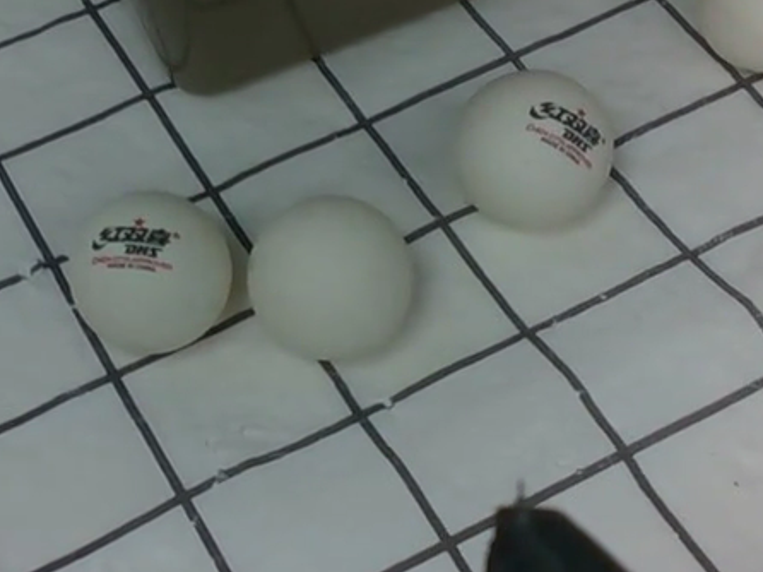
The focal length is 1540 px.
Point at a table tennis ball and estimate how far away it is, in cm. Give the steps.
Position in the image: (334, 259)
Opposite edges: (247, 278), (414, 278)
Size in pixels = 414 - 247 = 167 px
True size ~ 4.0 cm
Depth = focal length * true size / size in pixels = 1540 * 4.0 / 167 = 36.9 cm
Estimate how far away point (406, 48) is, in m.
0.44
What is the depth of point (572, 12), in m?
0.44
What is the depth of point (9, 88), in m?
0.44
